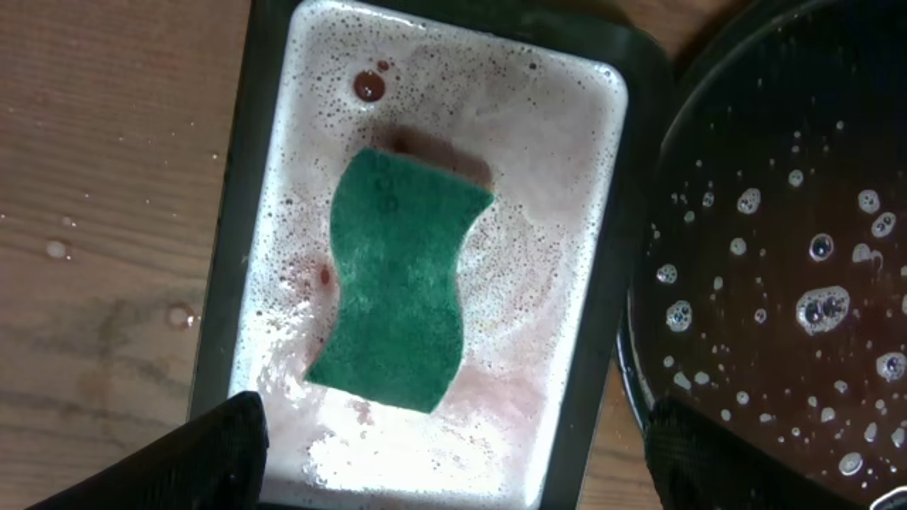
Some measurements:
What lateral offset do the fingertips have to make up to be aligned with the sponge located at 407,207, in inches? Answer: Should be 0.9 in left.
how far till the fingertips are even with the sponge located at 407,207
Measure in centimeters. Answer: Around 12.7 cm forward.
